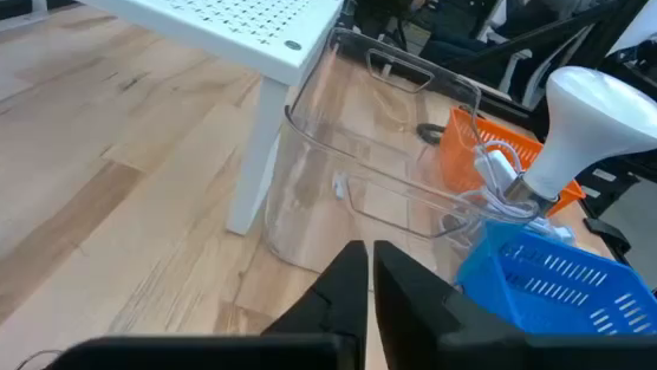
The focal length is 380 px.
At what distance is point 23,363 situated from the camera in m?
0.179

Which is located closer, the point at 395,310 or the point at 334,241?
the point at 395,310

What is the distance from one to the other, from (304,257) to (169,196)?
0.366 feet

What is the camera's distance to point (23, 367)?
7.04 inches

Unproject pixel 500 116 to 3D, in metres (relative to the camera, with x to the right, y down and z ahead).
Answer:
(0.332, -0.132, 0.730)

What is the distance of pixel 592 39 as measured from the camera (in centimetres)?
61.9

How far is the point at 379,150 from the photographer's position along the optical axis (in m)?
0.458

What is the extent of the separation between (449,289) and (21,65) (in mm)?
430

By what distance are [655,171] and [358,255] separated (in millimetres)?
898

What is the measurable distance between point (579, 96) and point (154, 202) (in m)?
0.317

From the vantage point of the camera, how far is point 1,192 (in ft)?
0.804

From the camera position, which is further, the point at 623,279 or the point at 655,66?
the point at 655,66

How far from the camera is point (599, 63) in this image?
24.93 inches

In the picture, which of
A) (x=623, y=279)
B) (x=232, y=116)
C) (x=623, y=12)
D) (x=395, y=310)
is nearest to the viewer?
(x=395, y=310)

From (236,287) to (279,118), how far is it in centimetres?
11.3

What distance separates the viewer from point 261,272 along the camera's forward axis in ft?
0.869

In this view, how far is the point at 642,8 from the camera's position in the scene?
1.914 ft

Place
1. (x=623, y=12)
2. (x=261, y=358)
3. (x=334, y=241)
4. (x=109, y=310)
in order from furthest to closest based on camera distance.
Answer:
1. (x=623, y=12)
2. (x=334, y=241)
3. (x=109, y=310)
4. (x=261, y=358)

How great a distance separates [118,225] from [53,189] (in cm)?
5.2

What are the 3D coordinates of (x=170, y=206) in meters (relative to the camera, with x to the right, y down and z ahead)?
(-0.116, 0.016, 0.283)

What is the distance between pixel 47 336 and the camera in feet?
0.629

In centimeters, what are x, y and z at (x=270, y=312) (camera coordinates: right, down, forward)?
(-3.7, 8.1, 24.3)

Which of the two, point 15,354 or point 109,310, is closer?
point 15,354
